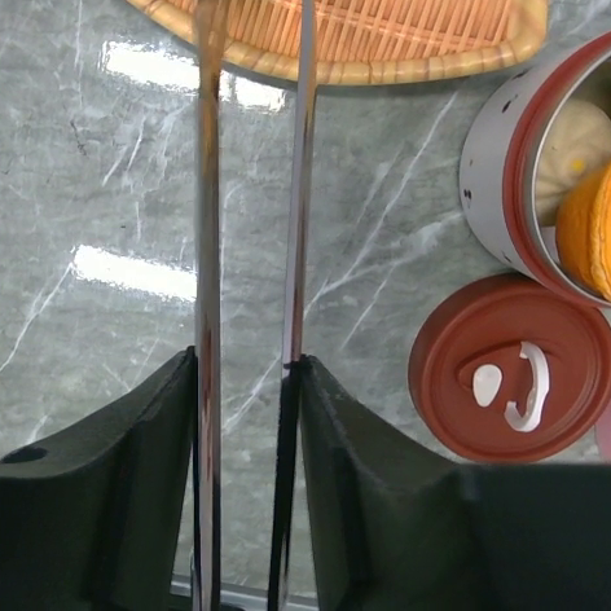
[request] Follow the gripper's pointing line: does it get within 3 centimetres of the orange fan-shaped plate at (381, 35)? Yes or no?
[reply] No.
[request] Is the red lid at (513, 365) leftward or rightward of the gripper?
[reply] Right.
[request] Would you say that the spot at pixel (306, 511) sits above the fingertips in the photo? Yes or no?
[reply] No.
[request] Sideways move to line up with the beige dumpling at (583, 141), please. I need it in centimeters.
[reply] 14 centimetres right.
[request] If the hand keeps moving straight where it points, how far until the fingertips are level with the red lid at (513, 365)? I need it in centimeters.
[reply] 7 centimetres.
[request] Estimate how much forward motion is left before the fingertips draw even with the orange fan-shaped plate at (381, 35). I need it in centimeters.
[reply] 16 centimetres.
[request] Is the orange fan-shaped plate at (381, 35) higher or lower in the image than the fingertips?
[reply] Higher.
